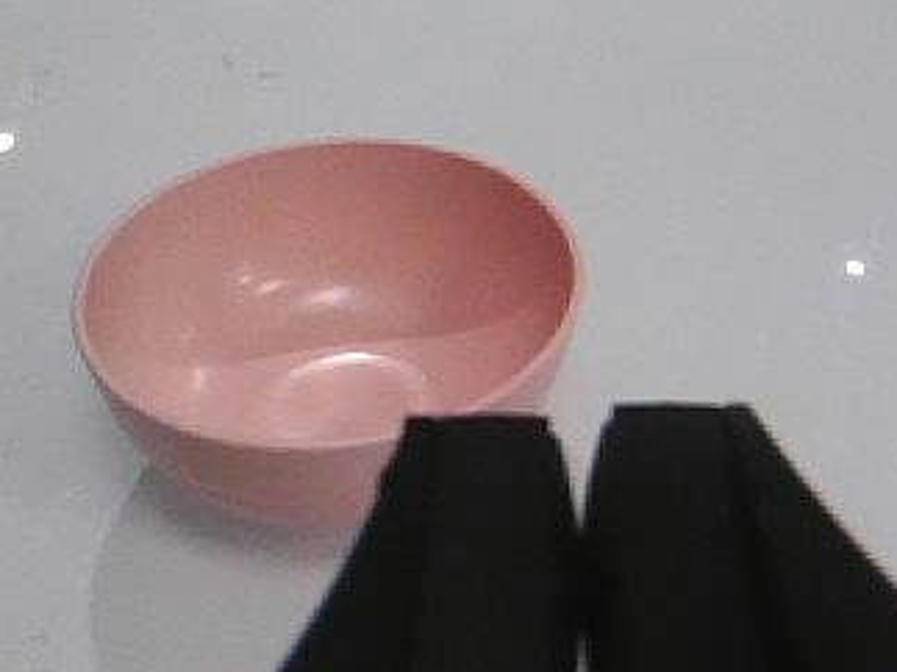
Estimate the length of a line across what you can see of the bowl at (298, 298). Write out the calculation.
True size ≈ 13.3 cm
Opposite edges: (129, 432), (534, 189)
Apparent size = √((534 − 129)² + (432 − 189)²) = 472 px
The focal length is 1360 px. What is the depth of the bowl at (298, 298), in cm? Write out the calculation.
Distance = focal length × true size / apparent size = 1360 × 13.3 / 472 = 38.3 cm
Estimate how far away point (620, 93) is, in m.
0.571
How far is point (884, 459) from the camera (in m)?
0.396
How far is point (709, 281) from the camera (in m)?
0.464
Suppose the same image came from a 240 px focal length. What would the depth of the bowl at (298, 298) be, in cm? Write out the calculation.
Distance = focal length × true size / apparent size = 240 × 13.3 / 472 = 6.8 cm
